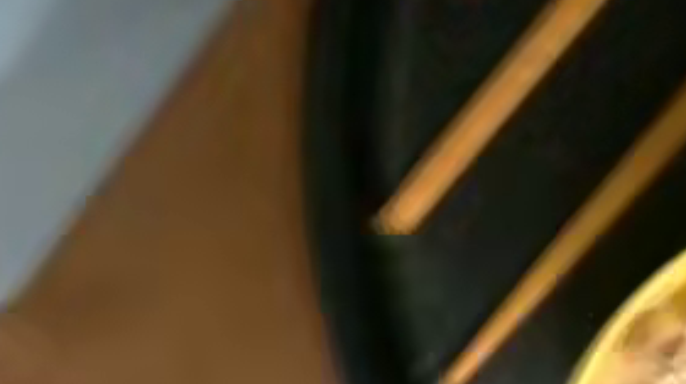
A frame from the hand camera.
Input: Guess how far the spot at pixel <260, 292> is from the lens.
A) 0.20 m
B) 0.35 m
Output: A
Input: Which one's nearer, the spot at pixel <158, 243> or the spot at pixel <74, 35>?
A) the spot at pixel <74, 35>
B) the spot at pixel <158, 243>
Output: A
Input: Need depth of the spot at pixel <400, 358> from the camera.
A) 0.09 m
B) 0.19 m
Output: B
Input: Estimate the distance that separates the spot at pixel <407, 382> and the chopsticks @ <562, 25>.
A) 0.09 m
B) 0.17 m
Output: A
Input: I'm checking: the chopsticks @ <562, 25> further than 0.4 m from the camera?
A) No
B) Yes
Output: A
